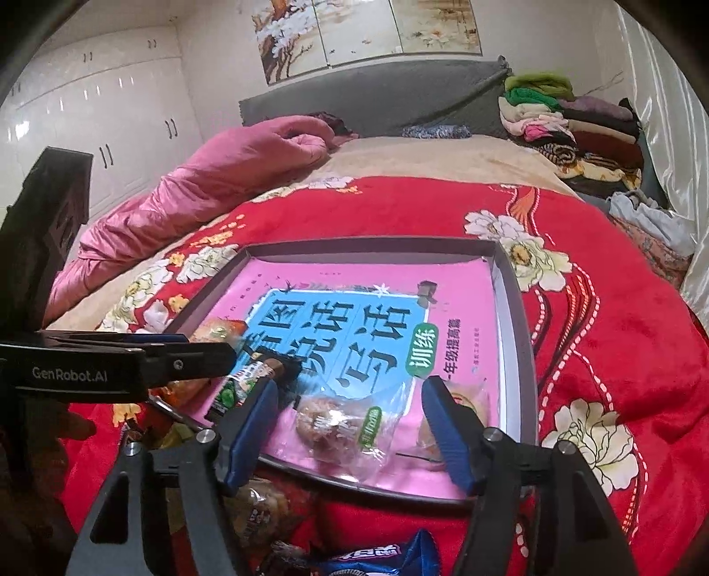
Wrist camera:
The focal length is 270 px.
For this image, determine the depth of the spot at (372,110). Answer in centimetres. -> About 155.6 cm.
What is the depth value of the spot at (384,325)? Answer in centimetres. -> About 21.7 cm.
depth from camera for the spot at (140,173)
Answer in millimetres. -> About 1640 mm.
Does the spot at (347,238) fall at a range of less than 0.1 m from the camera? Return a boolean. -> False
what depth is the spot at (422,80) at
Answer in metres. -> About 1.331 m.
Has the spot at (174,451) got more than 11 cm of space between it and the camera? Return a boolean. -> False
